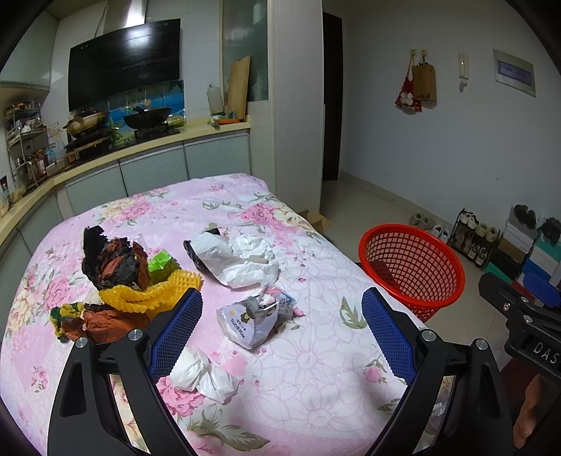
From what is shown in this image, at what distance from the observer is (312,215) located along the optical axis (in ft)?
4.275

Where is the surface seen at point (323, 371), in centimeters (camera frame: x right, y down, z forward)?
(3.8, 12.2, 16.0)

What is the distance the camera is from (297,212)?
126.9cm

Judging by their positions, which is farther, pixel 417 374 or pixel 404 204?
pixel 404 204

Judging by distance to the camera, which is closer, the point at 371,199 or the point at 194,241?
the point at 194,241

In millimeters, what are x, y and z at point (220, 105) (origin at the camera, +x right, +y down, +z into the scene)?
(-434, -935, 1336)

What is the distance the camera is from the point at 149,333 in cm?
6.9

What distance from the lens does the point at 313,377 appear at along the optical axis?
15.6 cm

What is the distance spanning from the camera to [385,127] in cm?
174.7

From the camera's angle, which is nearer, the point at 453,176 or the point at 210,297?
the point at 210,297

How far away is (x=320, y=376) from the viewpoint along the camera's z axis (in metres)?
0.156

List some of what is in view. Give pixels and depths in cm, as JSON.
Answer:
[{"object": "floral quilt", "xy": [333, 386], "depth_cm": 14.8}, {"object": "small white tissue wad", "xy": [203, 373], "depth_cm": 14.6}, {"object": "big white wrapper", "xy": [238, 260], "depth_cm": 24.7}, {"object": "crumpled printed packet", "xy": [254, 319], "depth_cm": 17.8}]

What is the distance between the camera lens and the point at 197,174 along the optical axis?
3.615ft

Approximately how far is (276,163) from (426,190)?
1.486 m

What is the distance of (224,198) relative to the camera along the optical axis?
457mm

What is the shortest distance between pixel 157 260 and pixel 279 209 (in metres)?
0.241

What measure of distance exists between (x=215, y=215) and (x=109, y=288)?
0.251m

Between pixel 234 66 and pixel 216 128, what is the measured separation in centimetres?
48.5
